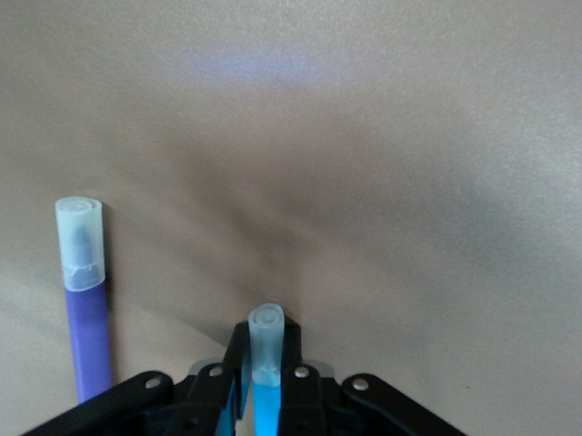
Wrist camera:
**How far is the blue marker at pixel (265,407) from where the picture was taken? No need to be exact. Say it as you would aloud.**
Six inches

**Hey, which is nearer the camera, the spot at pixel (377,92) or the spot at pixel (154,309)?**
The spot at pixel (377,92)

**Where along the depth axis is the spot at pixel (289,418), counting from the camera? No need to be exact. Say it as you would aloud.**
Four inches

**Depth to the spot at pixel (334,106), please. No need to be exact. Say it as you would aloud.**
Five inches

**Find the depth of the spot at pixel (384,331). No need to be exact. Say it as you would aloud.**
Six inches

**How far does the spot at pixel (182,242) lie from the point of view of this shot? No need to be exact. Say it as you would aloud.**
Six inches

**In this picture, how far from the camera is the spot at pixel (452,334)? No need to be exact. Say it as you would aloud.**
Six inches

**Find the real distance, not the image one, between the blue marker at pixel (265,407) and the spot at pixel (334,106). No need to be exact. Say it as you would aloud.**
Five inches

